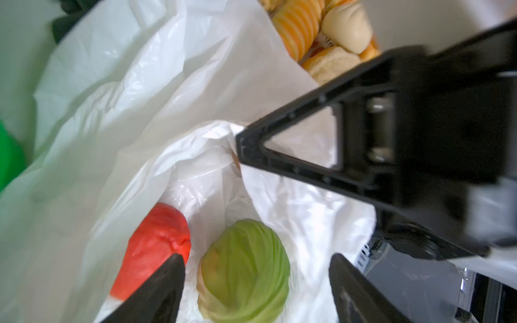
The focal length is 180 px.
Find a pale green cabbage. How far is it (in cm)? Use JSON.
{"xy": [245, 268], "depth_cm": 15.8}
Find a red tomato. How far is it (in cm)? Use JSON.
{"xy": [156, 245], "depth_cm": 14.4}
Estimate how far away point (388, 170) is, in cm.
7.4
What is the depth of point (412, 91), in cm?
6.7
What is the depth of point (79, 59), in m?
0.13
